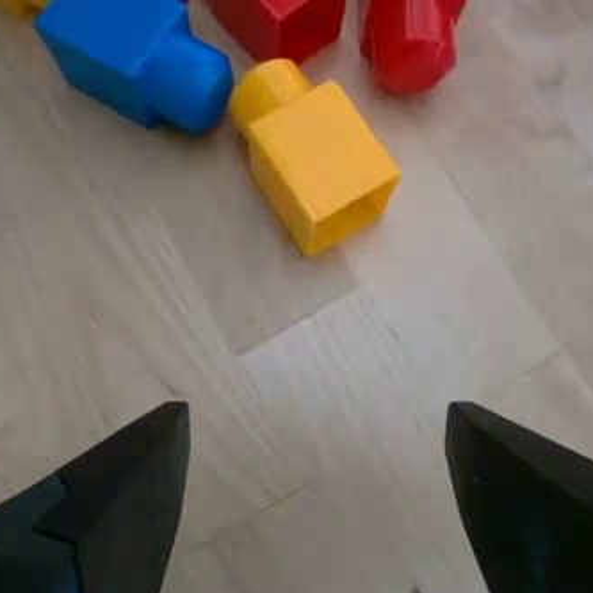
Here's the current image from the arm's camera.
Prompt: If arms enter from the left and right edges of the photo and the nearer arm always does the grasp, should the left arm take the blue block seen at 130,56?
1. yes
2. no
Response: 1.

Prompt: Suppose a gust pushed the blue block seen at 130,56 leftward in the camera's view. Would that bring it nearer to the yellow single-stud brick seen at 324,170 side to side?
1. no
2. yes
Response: 1.

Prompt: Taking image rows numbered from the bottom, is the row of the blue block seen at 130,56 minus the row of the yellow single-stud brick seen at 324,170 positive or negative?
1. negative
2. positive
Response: 2.

